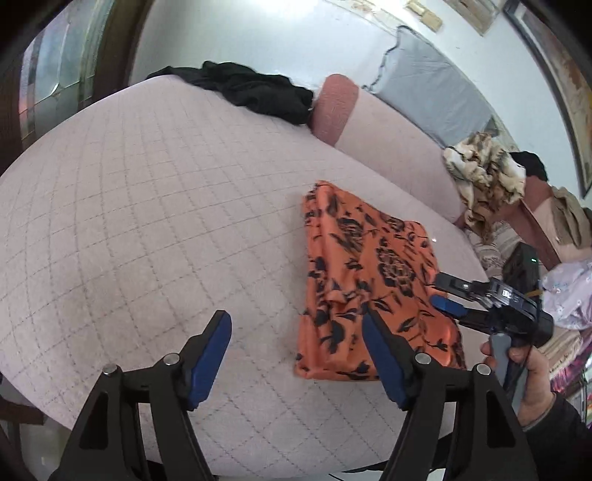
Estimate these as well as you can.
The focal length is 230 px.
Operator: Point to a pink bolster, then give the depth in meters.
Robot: 336,107, 0.578 m
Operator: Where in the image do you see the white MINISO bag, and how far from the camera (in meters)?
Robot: not visible
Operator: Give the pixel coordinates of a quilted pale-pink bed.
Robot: 148,222
